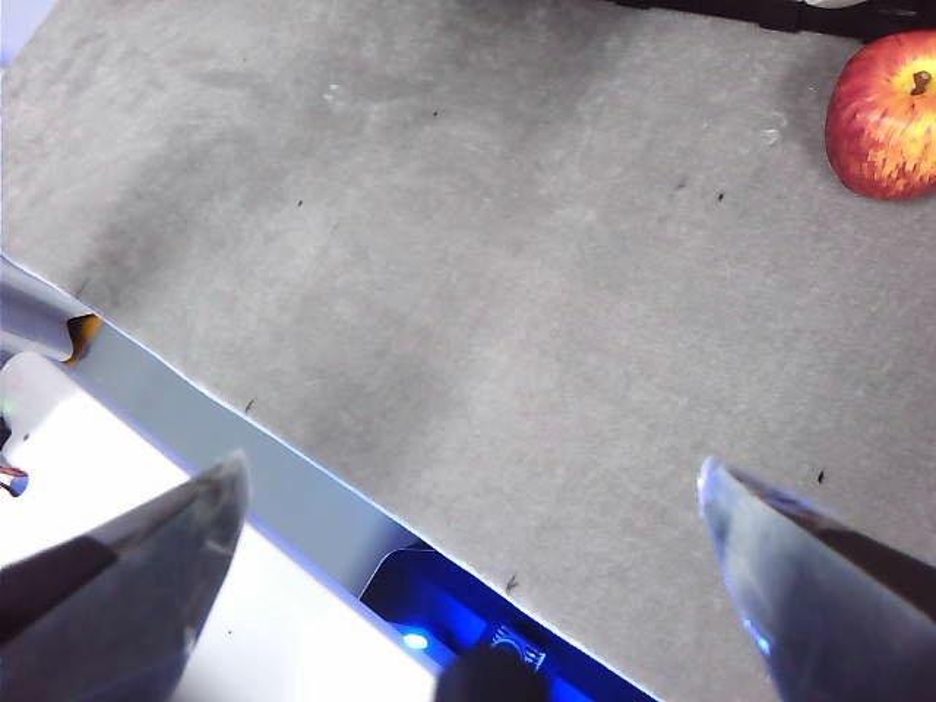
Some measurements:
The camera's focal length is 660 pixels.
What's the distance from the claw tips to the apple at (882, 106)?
Around 29 centimetres
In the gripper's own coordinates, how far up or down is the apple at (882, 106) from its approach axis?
Up 7 centimetres
